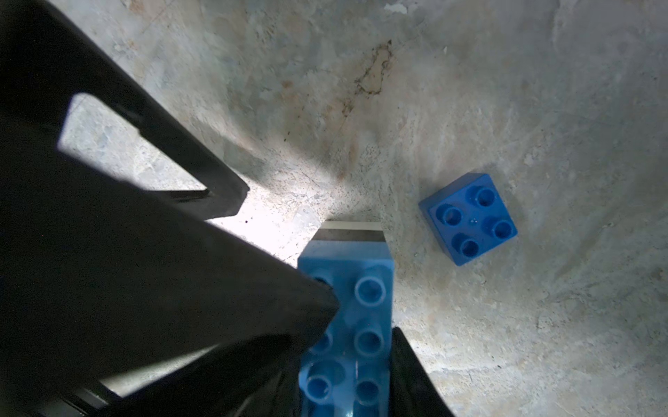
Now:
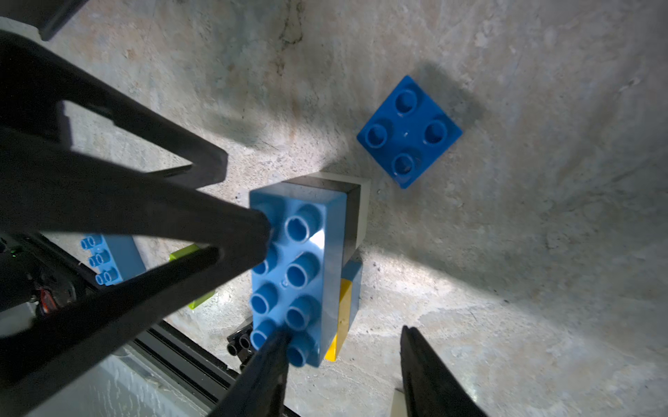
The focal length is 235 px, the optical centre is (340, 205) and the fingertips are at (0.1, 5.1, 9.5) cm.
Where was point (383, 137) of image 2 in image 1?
[459, 220]
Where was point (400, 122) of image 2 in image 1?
[475, 211]
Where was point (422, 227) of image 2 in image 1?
[446, 294]
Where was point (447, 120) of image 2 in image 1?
[511, 222]
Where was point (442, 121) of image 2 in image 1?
[509, 222]
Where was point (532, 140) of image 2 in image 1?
[545, 244]
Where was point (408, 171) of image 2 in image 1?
[473, 254]
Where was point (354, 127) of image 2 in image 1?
[408, 190]
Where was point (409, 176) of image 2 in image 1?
[470, 257]
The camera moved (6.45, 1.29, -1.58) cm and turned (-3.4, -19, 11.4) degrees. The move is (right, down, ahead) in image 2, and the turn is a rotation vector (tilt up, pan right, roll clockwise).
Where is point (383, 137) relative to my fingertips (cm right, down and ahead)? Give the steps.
In image 1: (459, 220)
Lens distortion: small
Corrected for the turn = (459, 220) rotated by (3.4, 19, -11.4) degrees = (581, 168)
Disparity in x = 581 - 383 = 198 px
Pixels from centre = 581 - 340 = 241 px
Depth = (focal length · move right - pixels from centre · move ahead) / disparity = (235 · 6.45 - 241 · (-1.58)) / 198 = (1515.75 - (-380.78)) / 198 = 1896.53 / 198 = 9.6 cm
Right of the camera ≈ 1.8 cm
Down from the camera ≈ -2.6 cm
From the fingertips = (right, down, depth) - fingertips = (1.8, -2.6, 9.6) - (0.1, 5.1, 9.5) = (1.7, -7.7, 0.1) cm
Would closing now pinch that exact spot? no
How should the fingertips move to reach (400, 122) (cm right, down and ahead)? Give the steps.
In image 1: (475, 211)
Lens distortion: small
Corrected for the turn = (475, 211) rotated by (3.4, 19, -11.4) degrees = (606, 152)
Disparity in x = 606 - 400 = 206 px
Pixels from centre = 606 - 340 = 266 px
Depth = (focal length · move right - pixels from centre · move ahead) / disparity = (235 · 6.45 - 266 · (-1.58)) / 206 = (1515.75 - (-420.28)) / 206 = 1936.03 / 206 = 9.4 cm
Right of the camera ≈ 2.4 cm
Down from the camera ≈ -3.1 cm
From the fingertips = (right, down, depth) - fingertips = (2.4, -3.1, 9.4) - (0.1, 5.1, 9.5) = (2.3, -8.2, -0.1) cm
Would closing now pinch that exact spot? no
